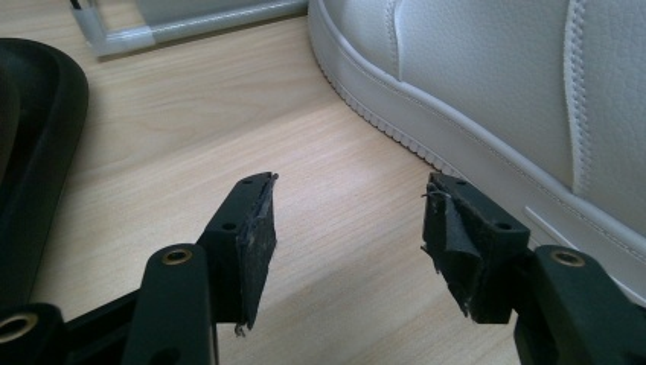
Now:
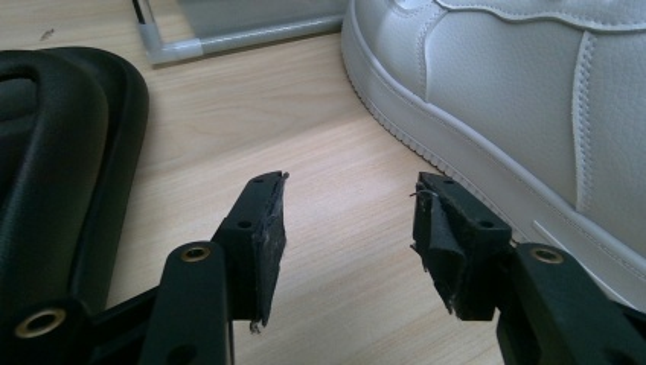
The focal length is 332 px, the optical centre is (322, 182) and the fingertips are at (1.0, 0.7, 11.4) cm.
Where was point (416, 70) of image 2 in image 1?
[387, 46]
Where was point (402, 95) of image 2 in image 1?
[374, 75]
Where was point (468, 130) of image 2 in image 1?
[447, 108]
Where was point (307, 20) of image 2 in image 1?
[270, 2]
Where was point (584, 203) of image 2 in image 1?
[582, 183]
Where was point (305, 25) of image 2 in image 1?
[269, 7]
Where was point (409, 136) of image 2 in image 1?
[384, 120]
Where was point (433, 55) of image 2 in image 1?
[404, 27]
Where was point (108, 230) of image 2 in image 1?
[25, 249]
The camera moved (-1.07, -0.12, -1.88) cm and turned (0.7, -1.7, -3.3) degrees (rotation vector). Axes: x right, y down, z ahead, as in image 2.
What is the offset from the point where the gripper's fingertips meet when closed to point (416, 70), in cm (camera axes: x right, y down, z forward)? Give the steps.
Same point in image 1: (387, 46)
Lens distortion: small
Corrected for the turn = (387, 46) rotated by (-0.7, 1.7, 3.3) degrees = (405, 54)
Shift in y = 54 − 70 = -16 px
Pixels from centre = 54 − 182 = -128 px
Depth = (focal length × move down − pixels from centre × move ahead) / shift = (332 × (-0.12) − (-128) × (-1.88)) / (-16) = (-39.84 − 240.64) / (-16) = -280.48 / (-16) = 17.5 cm
Right of the camera = (x − centre x) × depth / focal length = (416 − 322) × 17.5 / 332 = 5.0 cm
Down from the camera = (y − centre y) × depth / focal length = (70 − 182) × 17.5 / 332 = -5.9 cm
Offset = (right, down, depth) − fingertips = (5.0, -5.9, 17.5) − (1.0, 0.7, 11.4) = (4.0, -6.6, 6.1) cm
Between the fingers? no
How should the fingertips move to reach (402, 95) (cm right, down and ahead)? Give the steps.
Same point in image 1: (374, 75)
Lens distortion: small
Corrected for the turn = (374, 75) rotated by (-0.7, 1.7, 3.3) degrees = (390, 82)
Shift in y = 82 − 95 = -13 px
Pixels from centre = 82 − 182 = -100 px
Depth = (focal length × move down − pixels from centre × move ahead) / shift = (332 × (-0.12) − (-100) × (-1.88)) / (-13) = (-39.84 − 188) / (-13) = -227.84 / (-13) = 17.5 cm
Right of the camera = (x − centre x) × depth / focal length = (402 − 322) × 17.5 / 332 = 4.2 cm
Down from the camera = (y − centre y) × depth / focal length = (95 − 182) × 17.5 / 332 = -4.6 cm
Offset = (right, down, depth) − fingertips = (4.2, -4.6, 17.5) − (1.0, 0.7, 11.4) = (3.2, -5.3, 6.1) cm
Between the fingers? no
